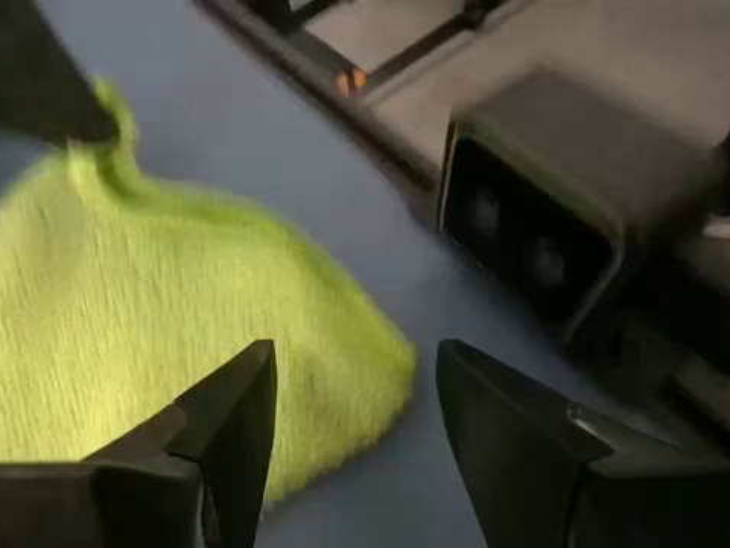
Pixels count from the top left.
What is the depth gap between the gripper fingertips and the towel at (12, 349), along the approach direction only?

5 cm

For the next grasp on the towel at (12, 349), shift left or shift right?

Left

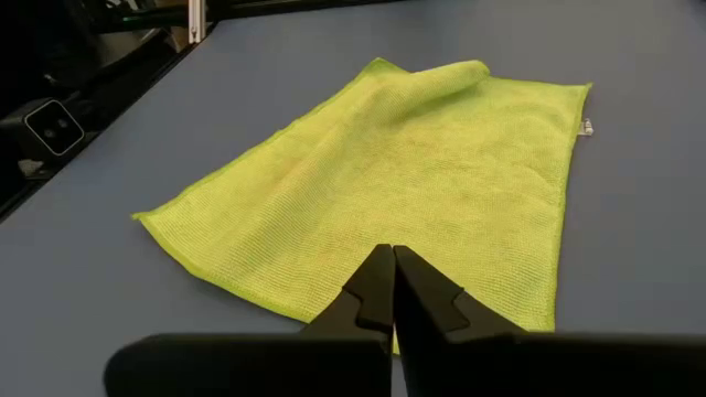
What is the depth gap between the gripper fingertips and the towel at (280, 231), along the approach direction only?

11 cm

For the next grasp on the towel at (280, 231), shift left or shift right?

Left

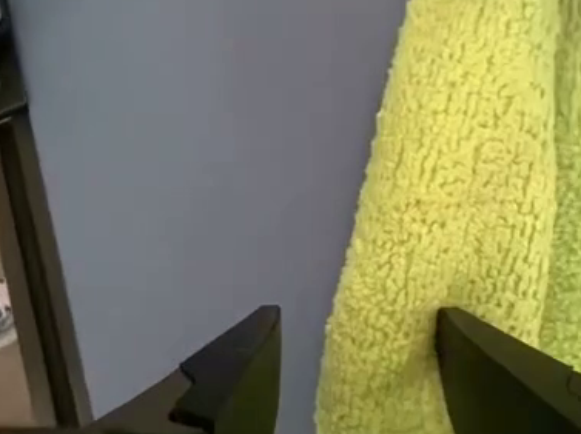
What is the depth gap between the gripper fingertips and the towel at (578, 200), along the approach direction only?

2 cm

For the next grasp on the towel at (578, 200), shift left or shift right?

Right

